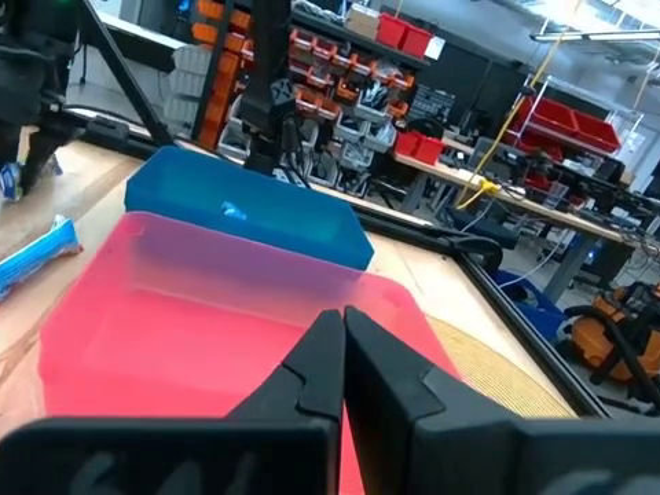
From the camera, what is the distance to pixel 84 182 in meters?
0.498

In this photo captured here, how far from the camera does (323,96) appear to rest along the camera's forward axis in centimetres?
206.0

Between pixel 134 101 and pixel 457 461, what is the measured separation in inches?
26.22

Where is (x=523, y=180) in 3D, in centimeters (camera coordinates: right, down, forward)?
(112.9, -39.3, 271.1)

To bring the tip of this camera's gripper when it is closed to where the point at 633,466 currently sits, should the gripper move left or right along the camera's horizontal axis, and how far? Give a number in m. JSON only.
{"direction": "right", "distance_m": 0.021}

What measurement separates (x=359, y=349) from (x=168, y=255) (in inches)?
12.17

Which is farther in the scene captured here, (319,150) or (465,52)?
(465,52)

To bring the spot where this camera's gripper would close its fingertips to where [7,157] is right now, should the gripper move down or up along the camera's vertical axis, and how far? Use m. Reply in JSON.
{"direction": "up", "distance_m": 0.106}

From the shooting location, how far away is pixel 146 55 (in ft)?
10.619

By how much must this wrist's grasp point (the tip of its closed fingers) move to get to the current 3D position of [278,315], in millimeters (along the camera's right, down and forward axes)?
(-49, 42, 287)

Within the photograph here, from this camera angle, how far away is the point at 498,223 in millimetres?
3141

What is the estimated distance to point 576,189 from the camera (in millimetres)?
3216

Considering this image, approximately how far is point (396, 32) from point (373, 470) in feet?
7.069

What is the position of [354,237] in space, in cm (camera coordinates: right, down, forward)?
(2.6, -1.2, 51.1)

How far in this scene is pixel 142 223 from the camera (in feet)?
1.122

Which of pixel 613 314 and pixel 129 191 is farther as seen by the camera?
pixel 613 314

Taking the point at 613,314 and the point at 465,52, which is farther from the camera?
the point at 465,52

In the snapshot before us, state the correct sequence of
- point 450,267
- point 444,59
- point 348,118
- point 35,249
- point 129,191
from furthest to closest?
point 444,59 → point 348,118 → point 450,267 → point 129,191 → point 35,249

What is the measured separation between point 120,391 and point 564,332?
276.1 cm

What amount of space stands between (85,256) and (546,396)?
1.501 ft

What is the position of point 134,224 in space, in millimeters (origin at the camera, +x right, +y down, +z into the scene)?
(-154, -18, 338)

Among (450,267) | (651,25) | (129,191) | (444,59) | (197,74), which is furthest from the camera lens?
(651,25)

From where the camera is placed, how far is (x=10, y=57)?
1.113 ft

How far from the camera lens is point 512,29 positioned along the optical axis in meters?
4.278

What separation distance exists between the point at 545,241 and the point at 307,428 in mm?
4069

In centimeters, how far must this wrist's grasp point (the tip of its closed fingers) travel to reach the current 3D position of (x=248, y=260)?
27.5

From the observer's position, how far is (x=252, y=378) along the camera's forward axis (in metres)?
0.317
